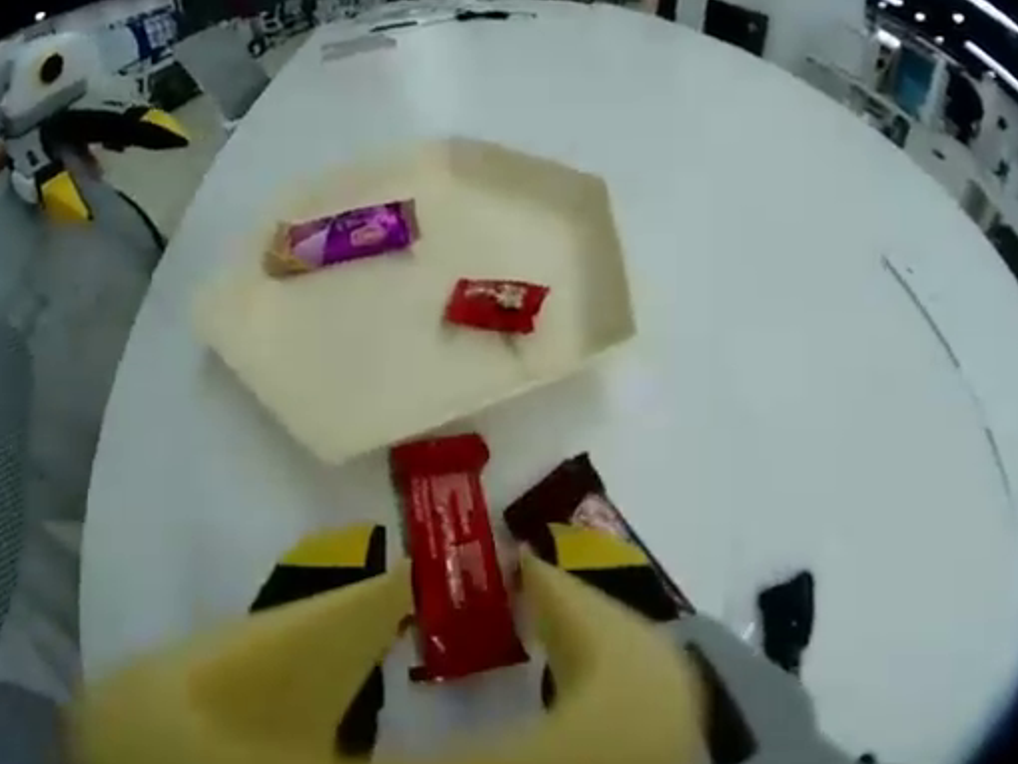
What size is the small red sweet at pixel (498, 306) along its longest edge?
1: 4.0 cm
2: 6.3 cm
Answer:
1
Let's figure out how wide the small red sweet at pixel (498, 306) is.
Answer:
2.2 cm
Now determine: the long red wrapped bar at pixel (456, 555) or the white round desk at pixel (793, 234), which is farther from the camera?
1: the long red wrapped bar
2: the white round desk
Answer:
2
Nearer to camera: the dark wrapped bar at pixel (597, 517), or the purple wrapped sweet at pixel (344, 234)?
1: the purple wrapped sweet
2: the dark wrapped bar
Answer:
2
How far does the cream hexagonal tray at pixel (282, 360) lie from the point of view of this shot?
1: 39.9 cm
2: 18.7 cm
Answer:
2
